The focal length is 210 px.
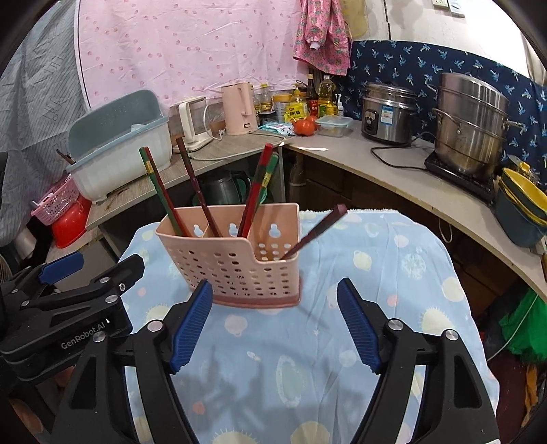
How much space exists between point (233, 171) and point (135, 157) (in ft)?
1.381

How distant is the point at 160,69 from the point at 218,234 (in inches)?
33.40

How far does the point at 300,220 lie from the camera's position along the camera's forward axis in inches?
17.27

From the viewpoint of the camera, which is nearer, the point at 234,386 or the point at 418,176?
the point at 234,386

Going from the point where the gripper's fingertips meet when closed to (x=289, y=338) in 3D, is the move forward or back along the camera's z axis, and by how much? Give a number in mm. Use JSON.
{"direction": "forward", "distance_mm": 138}

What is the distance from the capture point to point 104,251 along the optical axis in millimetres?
576

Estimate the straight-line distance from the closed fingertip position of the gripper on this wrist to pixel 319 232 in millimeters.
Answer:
61

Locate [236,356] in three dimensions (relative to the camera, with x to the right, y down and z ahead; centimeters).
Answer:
(-5.4, 17.6, 25.4)

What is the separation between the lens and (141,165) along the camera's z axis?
59.5 cm

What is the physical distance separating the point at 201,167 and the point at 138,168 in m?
0.231

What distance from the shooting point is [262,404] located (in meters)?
0.200

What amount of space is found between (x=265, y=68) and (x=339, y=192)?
796 millimetres

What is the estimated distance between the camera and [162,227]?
10.58 inches

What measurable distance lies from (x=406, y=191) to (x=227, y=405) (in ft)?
1.986

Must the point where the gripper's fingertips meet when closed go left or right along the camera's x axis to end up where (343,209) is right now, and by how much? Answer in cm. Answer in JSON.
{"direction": "right", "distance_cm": 4.5}

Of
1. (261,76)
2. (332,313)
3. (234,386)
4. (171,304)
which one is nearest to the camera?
(234,386)

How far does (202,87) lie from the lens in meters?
0.785

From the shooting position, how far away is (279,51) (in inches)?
35.12

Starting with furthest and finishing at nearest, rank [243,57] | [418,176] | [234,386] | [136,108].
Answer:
[243,57]
[136,108]
[418,176]
[234,386]

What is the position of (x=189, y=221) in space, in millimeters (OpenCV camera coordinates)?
(-130, -12, 304)

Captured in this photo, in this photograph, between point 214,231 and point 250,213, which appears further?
point 214,231

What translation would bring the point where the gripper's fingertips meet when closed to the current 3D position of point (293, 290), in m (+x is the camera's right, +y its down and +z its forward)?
(0.025, 0.050, 0.165)

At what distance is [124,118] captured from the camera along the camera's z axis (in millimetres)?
603

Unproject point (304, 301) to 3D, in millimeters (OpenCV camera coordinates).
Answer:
(46, 112, 317)

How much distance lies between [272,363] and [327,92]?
1136mm

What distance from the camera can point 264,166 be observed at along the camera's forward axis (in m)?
0.189

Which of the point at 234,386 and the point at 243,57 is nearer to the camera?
the point at 234,386
